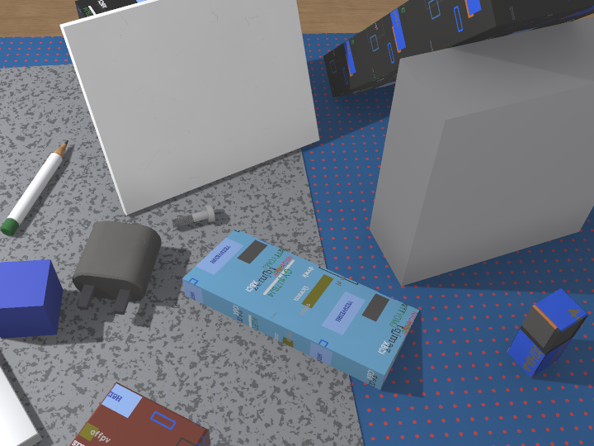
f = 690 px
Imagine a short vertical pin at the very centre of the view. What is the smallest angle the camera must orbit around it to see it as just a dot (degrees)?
39°
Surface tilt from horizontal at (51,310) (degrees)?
90°
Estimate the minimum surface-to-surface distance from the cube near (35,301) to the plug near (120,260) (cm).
0.9 centimeters
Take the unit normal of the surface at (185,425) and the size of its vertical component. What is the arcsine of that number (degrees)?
89°
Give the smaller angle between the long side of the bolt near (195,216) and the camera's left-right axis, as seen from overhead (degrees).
21°
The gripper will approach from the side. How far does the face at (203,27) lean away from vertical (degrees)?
23°
